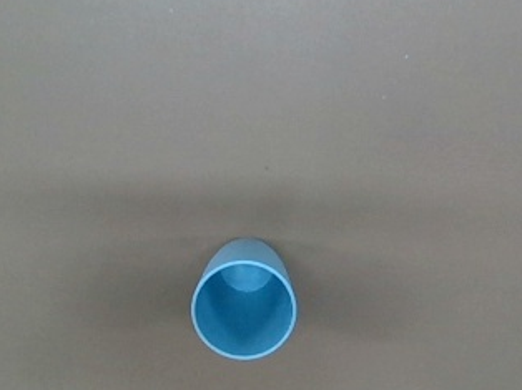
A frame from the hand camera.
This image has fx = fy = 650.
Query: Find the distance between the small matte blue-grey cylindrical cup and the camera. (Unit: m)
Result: 0.573 meters
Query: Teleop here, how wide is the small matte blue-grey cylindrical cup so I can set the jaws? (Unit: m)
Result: 0.083 meters
